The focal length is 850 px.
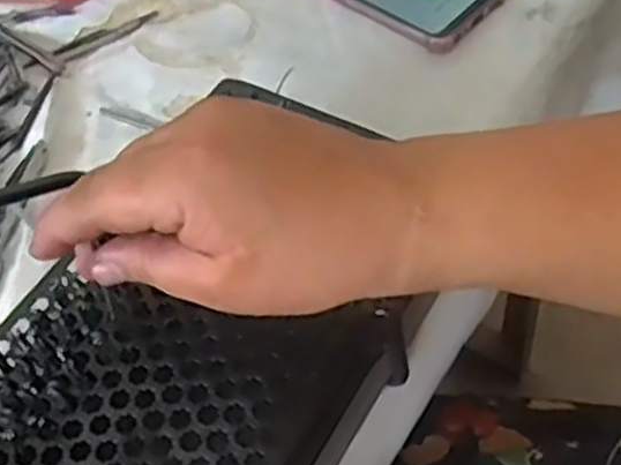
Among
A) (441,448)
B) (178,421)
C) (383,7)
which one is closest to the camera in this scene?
(178,421)

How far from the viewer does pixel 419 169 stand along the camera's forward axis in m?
0.302

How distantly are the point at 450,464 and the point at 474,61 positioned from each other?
256mm

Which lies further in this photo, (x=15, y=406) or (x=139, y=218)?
(x=15, y=406)

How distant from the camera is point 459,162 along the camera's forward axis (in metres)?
0.302

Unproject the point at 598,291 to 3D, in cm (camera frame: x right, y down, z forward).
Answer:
(10.7, 2.2, 31.4)

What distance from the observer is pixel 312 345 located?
13.80 inches

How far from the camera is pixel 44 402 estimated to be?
34.8cm

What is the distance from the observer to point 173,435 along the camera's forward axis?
1.109 ft

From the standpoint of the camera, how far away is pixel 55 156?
1.753 feet

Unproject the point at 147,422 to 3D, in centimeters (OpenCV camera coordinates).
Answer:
(-6.3, 7.4, 34.2)

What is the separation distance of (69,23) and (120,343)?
1.072 ft

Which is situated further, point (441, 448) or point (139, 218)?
point (441, 448)

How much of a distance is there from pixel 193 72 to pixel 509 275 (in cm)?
32.1

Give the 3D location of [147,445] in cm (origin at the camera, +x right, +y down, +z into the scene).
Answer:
(-6.2, 8.1, 33.7)

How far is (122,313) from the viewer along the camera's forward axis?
368mm

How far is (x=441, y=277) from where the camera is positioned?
0.997 feet

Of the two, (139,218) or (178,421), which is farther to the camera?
(178,421)

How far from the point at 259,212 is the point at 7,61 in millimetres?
367

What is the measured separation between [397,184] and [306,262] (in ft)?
0.140

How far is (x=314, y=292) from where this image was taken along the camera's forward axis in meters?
0.295

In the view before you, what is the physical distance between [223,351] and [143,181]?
104mm

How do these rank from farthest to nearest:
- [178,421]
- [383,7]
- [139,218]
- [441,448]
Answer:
[383,7] → [441,448] → [178,421] → [139,218]
